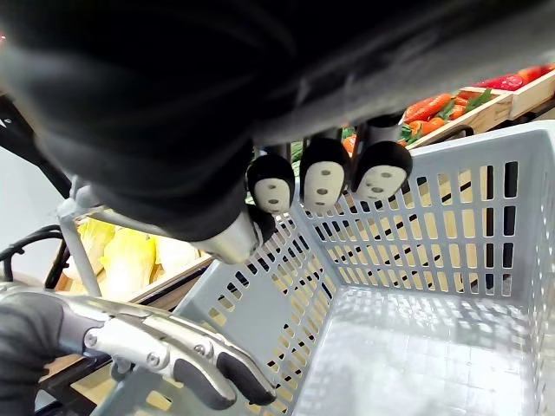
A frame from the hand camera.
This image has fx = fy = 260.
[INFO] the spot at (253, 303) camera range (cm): 27
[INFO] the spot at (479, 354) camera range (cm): 26
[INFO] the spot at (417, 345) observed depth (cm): 29
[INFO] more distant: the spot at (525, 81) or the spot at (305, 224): spot at (525, 81)
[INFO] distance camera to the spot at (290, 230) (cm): 31
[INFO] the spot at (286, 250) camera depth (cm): 30
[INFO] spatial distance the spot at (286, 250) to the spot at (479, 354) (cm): 22
